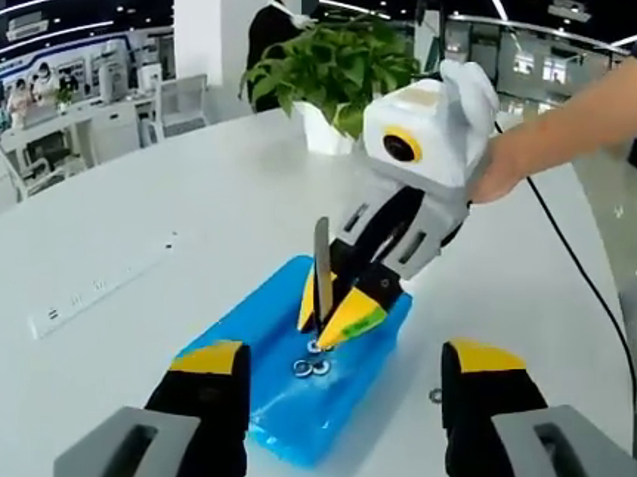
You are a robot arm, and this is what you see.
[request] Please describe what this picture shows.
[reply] A person's arm extends toward a white and grey gripper device with yellow tips, which is positioned above small metal rings on a blue plastic bag on a white table.
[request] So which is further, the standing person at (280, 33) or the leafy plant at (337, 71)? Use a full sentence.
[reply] Seen from the camera, of the standing person at (280, 33) and the leafy plant at (337, 71) the further one is the standing person.
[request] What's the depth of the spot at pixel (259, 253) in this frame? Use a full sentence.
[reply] The distance between the lens and the spot at pixel (259, 253) is 40.1 cm.
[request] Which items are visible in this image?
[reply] The items in view include a hand-held gripper device, a blue plastic bag, small metal rings, a white power strip, a potted plant, and a white table.
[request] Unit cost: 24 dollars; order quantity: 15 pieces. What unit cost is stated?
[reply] The stated unit cost is 24 dollars.
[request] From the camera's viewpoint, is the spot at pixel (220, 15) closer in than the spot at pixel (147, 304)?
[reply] No.
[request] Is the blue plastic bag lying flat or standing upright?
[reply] The blue plastic bag is lying flat on the table.
